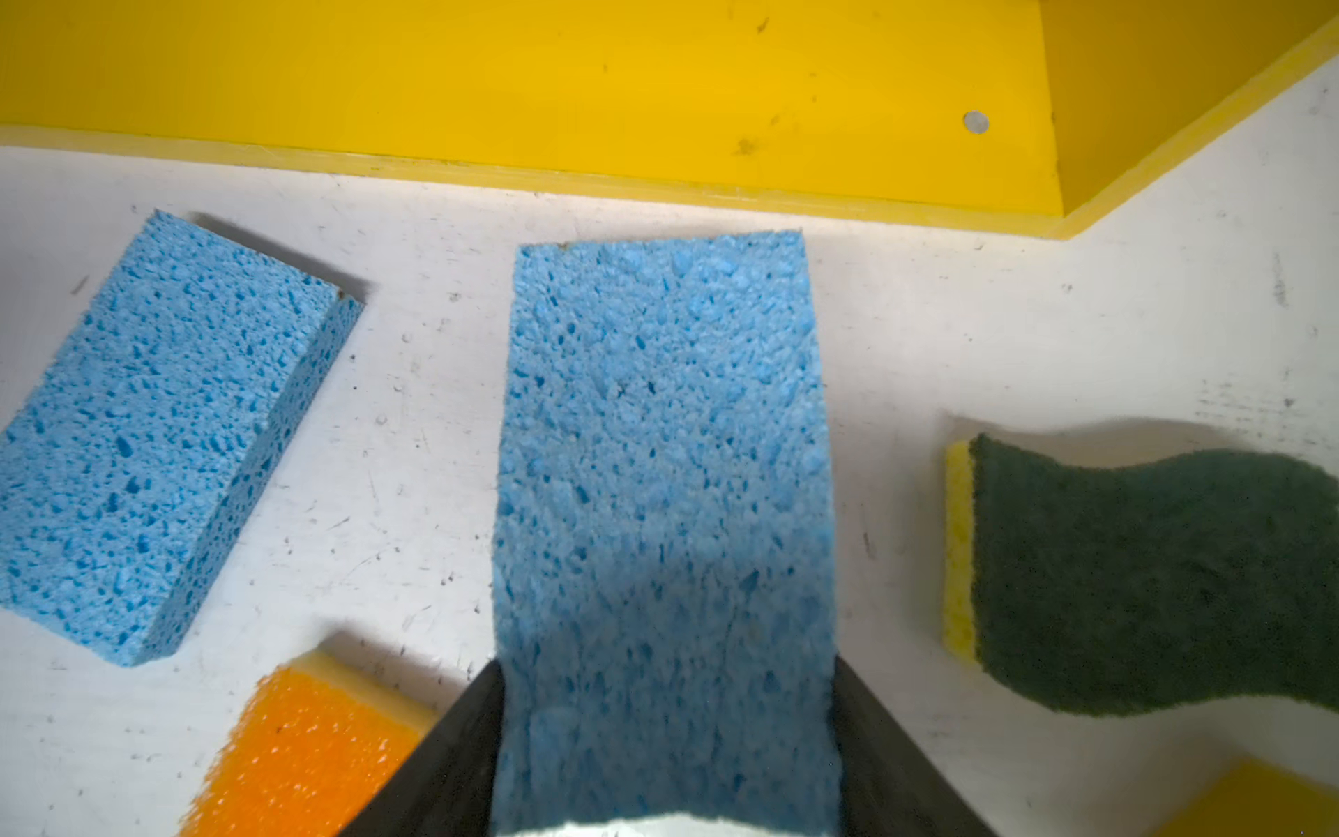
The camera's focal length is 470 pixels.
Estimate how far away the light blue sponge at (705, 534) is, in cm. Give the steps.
Actual size ~ 6.8 cm
Edge pixels: (494, 534), (833, 534)
Size in the image = 833 - 494 = 339 px
Distance from the camera = focal length * actual size / size in the image = 470 * 6.8 / 339 = 9.4 cm
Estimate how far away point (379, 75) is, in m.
0.180
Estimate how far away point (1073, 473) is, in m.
0.140
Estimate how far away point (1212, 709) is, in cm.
14.9
